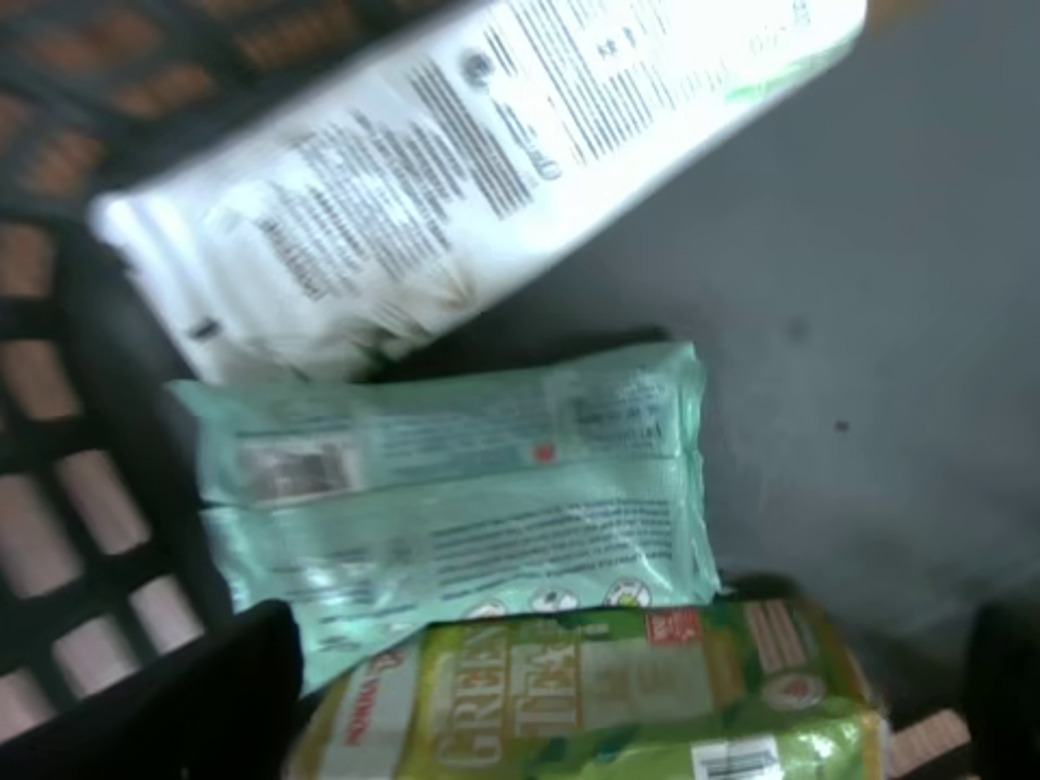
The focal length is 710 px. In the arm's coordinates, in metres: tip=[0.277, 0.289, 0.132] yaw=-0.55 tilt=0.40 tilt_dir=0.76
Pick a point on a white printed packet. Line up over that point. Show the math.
White printed packet: pixel (382, 209)
Going straight down, the gripper lands at: (582, 500)
Error right in the image: about -0.048 m
Error up in the image: about 0.072 m
Image right, in the arm's axes = (cos(yaw), sin(yaw)) = (cos(-0.55), sin(-0.55)) = (0.853, -0.523)
Image up, in the arm's axes = (-sin(yaw), cos(yaw)) = (0.523, 0.853)
Move = error right * image right + error up * image up = -0.048 * (0.853, -0.523) + 0.072 * (0.523, 0.853) = (-0.003, 0.087) m
Target = tip + move = (0.277, 0.289) + (-0.003, 0.087) = (0.274, 0.376) m
Length of the move = sqrt((-0.003)^2 + 0.087^2) = 0.087 m
Lined up to begin with (within 0.02 m)? 0.087 >= 0.02, so no
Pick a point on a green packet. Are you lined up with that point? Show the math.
Green packet: pixel (713, 692)
Going straight down, the gripper lands at: (582, 500)
Error right in the image: about 0.032 m
Error up in the image: about -0.044 m
Image right, in the arm's axes = (cos(yaw), sin(yaw)) = (cos(-0.55), sin(-0.55)) = (0.853, -0.523)
Image up, in the arm's axes = (-sin(yaw), cos(yaw)) = (0.523, 0.853)
Move = error right * image right + error up * image up = 0.032 * (0.853, -0.523) + (-0.044) * (0.523, 0.853) = (0.004, -0.054) m
Target = tip + move = (0.277, 0.289) + (0.004, -0.054) = (0.281, 0.235) m
Length of the move = sqrt(0.004^2 + (-0.054)^2) = 0.054 m
Lined up (within 0.02 m)? 0.054 >= 0.02, so no
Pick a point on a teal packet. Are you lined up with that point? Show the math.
Teal packet: pixel (473, 497)
Going straight down, the gripper lands at: (582, 500)
Error right in the image: about -0.027 m
Error up in the image: about 0.001 m
Image right, in the arm's axes = (cos(yaw), sin(yaw)) = (cos(-0.55), sin(-0.55)) = (0.853, -0.523)
Image up, in the arm's axes = (-sin(yaw), cos(yaw)) = (0.523, 0.853)
Move = error right * image right + error up * image up = -0.027 * (0.853, -0.523) + 0.001 * (0.523, 0.853) = (-0.023, 0.015) m
Target = tip + move = (0.277, 0.289) + (-0.023, 0.015) = (0.254, 0.304) m
Length of the move = sqrt((-0.023)^2 + 0.015^2) = 0.027 m
Lined up (within 0.02 m)? 0.027 >= 0.02, so no
